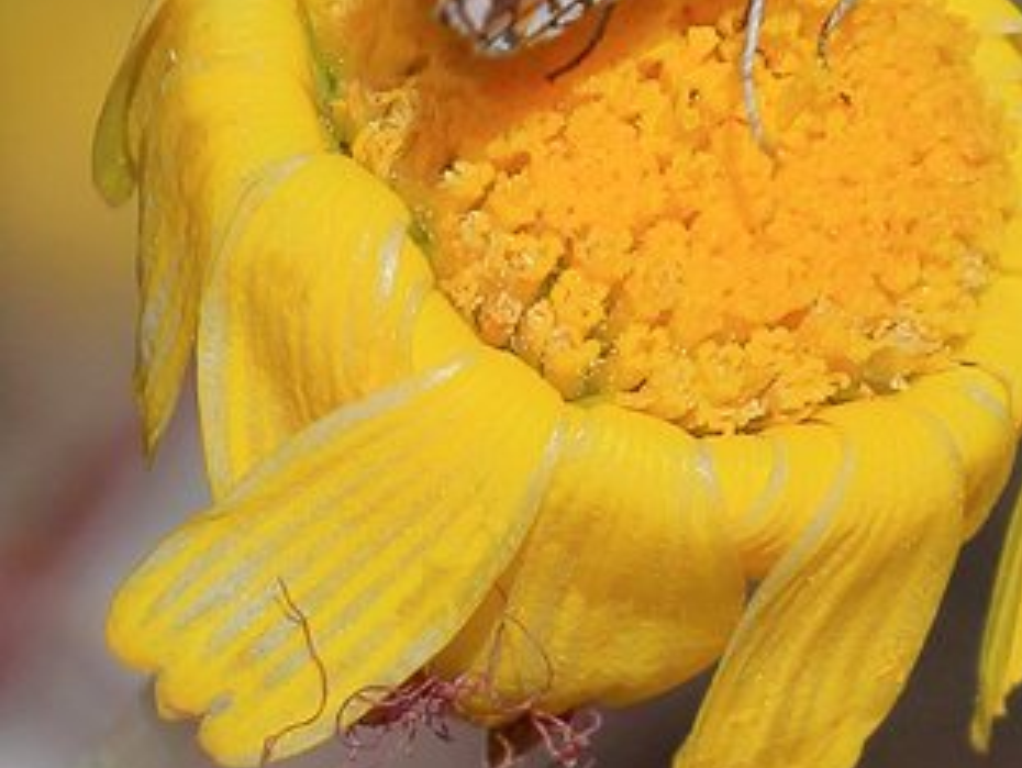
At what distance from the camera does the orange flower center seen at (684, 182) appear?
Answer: Roughly 9.3 cm from the viewpoint.
